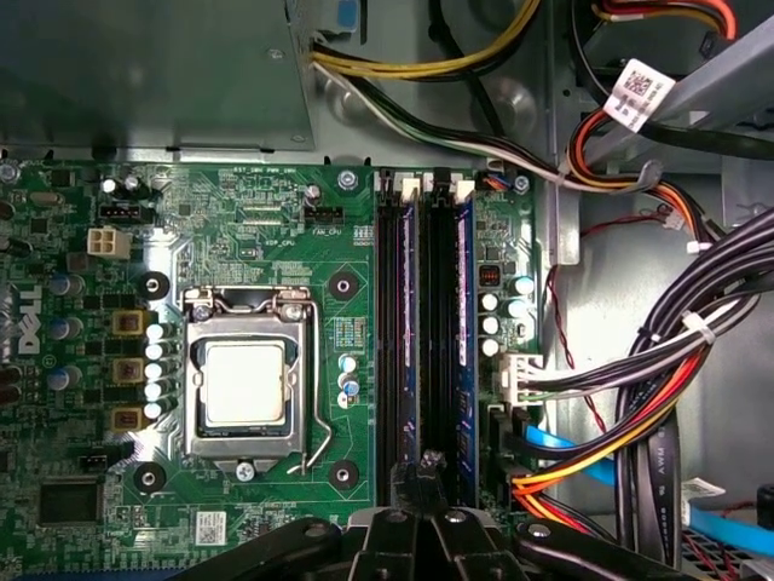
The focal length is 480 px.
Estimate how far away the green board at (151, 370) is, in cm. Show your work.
Real size ≈ 13.7 cm
Opposite edges: (21, 370), (371, 370)
Apparent size = 371 − 21 = 350 px
Depth = focal length × real size ÷ apparent size = 480 × 13.7 ÷ 350 = 18.8 cm
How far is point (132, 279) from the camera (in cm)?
18.9
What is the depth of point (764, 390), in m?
0.228
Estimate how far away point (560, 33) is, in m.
0.213
